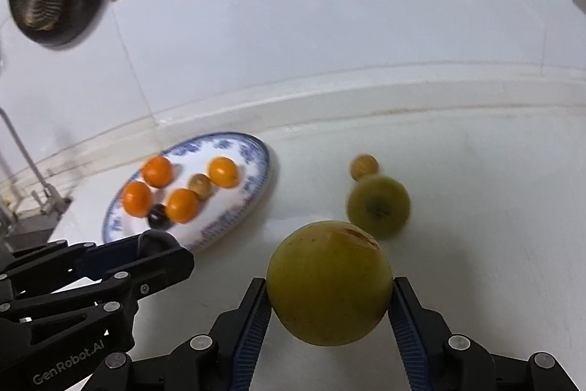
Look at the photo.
(1) check: width of the big yellow fruit at pixel <328, 276> < 30 mm?
(a) Yes
(b) No
Solution: b
(2) Roughly how far is the blue-and-white plate at pixel <227, 207> from the big yellow fruit at pixel <328, 276> in the actual scene?
(a) 208 mm
(b) 113 mm
Solution: a
